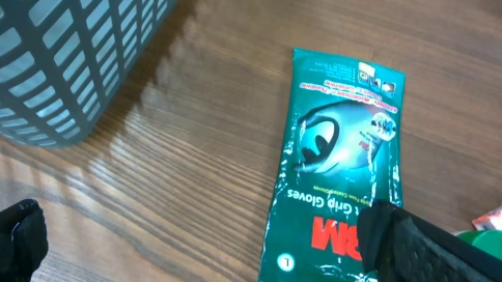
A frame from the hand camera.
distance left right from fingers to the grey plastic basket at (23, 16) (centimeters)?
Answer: 9.1 cm left.
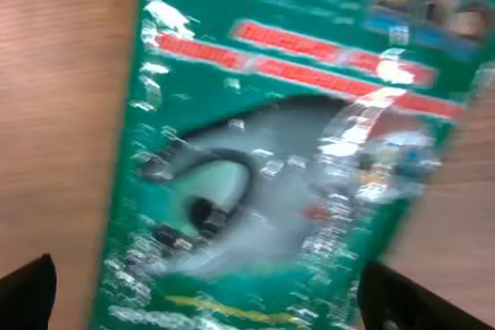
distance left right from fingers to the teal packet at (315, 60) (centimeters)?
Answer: 4.3 cm right.
